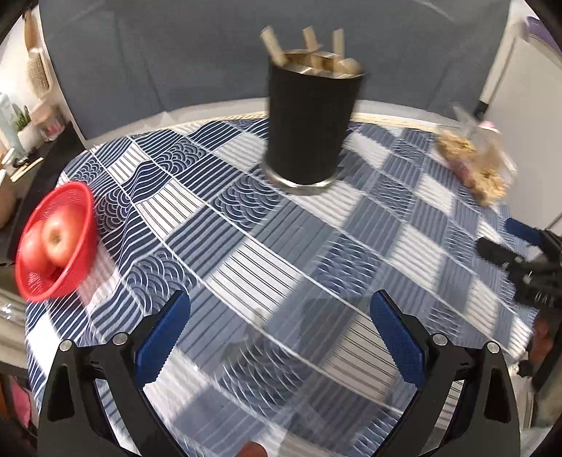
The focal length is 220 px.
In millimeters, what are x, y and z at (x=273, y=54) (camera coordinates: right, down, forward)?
(-7, -175, 172)

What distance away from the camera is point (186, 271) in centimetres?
25.2

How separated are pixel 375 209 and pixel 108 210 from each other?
0.408 meters

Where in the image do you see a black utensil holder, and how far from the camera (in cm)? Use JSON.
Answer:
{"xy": [310, 124], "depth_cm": 20.9}

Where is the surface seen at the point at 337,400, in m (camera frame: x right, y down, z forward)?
(0.071, 0.211, 0.207)

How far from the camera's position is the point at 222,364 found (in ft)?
0.711

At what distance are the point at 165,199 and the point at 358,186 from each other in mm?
285

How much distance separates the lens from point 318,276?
26.7 cm

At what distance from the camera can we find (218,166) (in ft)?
1.014

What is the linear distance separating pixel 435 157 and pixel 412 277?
11.17 inches

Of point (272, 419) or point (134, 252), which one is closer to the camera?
point (272, 419)

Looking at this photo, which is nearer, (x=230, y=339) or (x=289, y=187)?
(x=230, y=339)

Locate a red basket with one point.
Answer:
(58, 244)

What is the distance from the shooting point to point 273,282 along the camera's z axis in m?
0.259

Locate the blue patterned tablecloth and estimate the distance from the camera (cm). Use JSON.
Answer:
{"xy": [265, 262], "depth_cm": 26.7}

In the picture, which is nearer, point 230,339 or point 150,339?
point 150,339

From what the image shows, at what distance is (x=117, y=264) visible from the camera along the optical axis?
0.789ft

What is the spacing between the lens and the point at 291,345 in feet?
0.768

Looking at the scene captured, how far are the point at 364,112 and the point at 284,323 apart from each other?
1.377 feet

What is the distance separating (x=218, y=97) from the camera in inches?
15.68
